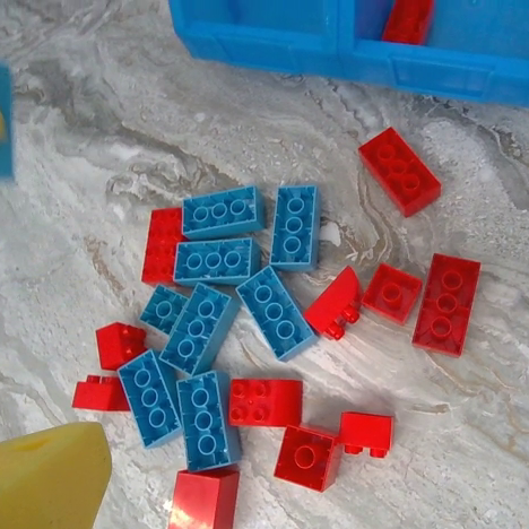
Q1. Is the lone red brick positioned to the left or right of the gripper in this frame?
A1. right

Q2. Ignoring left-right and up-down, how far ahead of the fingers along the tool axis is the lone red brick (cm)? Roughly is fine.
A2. 26

